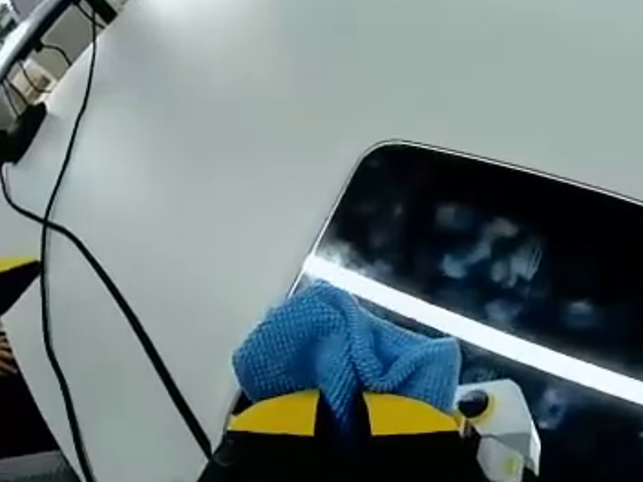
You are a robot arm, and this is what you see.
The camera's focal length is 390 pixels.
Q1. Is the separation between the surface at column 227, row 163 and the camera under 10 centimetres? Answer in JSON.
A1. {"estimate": false}

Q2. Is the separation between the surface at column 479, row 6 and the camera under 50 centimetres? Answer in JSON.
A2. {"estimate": true}

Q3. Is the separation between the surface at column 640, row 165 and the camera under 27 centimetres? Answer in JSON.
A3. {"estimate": true}

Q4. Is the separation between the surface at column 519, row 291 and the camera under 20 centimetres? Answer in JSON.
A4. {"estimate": true}

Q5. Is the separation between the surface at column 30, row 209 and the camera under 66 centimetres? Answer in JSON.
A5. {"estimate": true}

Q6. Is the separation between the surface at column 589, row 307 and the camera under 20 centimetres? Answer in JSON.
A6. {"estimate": true}

